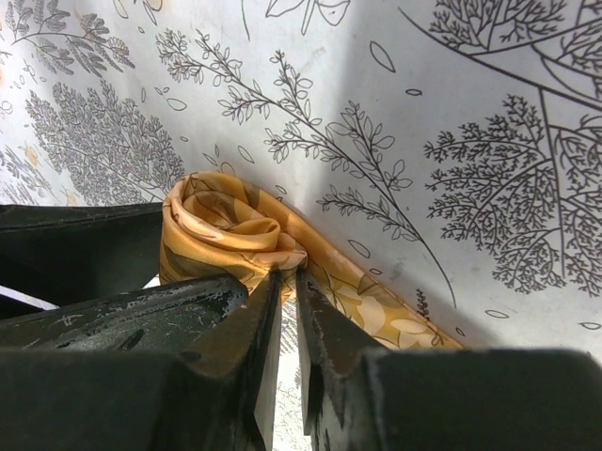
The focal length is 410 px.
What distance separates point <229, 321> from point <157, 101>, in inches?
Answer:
4.1in
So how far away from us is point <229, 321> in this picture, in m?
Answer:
0.095m
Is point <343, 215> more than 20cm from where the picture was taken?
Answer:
No
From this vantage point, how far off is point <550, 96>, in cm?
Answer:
8.1cm
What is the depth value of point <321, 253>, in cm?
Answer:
14.2cm
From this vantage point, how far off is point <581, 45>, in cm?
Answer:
7.4cm
